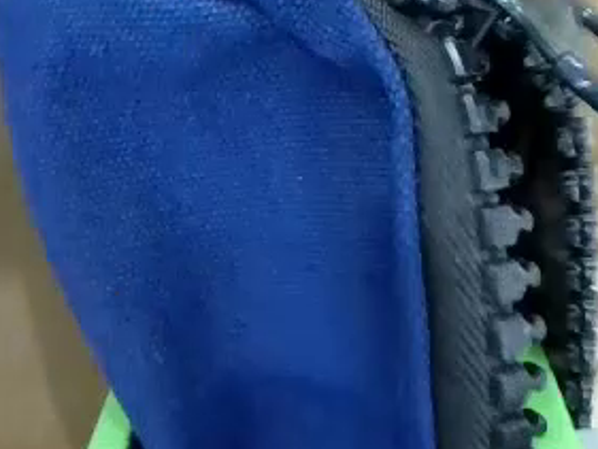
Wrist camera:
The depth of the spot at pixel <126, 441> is 12 centimetres.
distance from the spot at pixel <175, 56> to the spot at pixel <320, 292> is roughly 4 centimetres
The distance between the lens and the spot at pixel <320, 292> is 10 centimetres.
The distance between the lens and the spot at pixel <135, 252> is 10 centimetres.
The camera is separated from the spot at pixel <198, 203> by 10 centimetres.
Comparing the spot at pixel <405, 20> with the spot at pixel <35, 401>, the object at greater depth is the spot at pixel <35, 401>.
